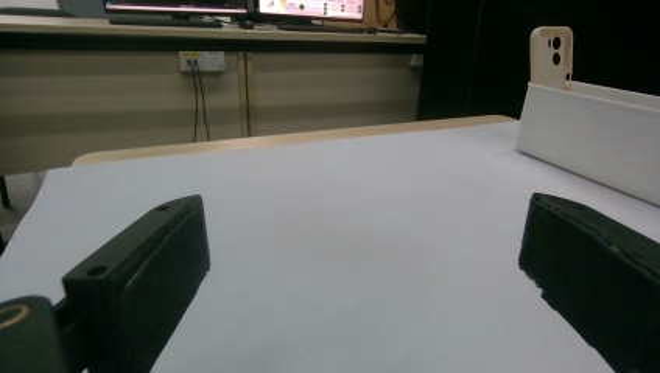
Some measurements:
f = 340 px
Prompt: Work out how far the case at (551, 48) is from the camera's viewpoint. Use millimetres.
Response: Close to 458 millimetres.

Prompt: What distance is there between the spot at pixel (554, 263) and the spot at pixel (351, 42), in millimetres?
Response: ~1504 millimetres

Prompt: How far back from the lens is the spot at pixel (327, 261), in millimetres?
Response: Roughly 252 millimetres from the viewpoint.

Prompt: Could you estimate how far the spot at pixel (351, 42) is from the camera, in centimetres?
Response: Close to 144.4 centimetres.

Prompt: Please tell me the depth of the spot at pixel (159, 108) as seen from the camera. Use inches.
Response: It's about 52.3 inches away.

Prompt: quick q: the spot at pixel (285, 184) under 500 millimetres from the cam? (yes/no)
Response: Yes

